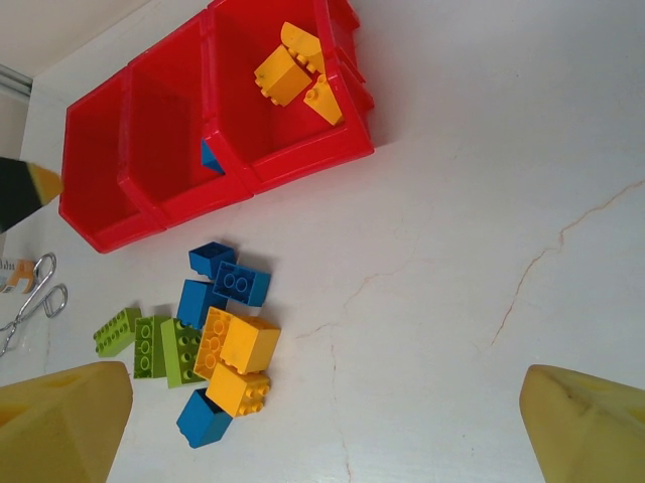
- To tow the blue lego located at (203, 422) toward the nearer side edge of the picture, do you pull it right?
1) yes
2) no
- 2) no
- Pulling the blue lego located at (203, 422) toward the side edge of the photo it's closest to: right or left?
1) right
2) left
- 2) left
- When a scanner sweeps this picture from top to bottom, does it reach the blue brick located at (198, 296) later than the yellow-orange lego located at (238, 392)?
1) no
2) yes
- 1) no
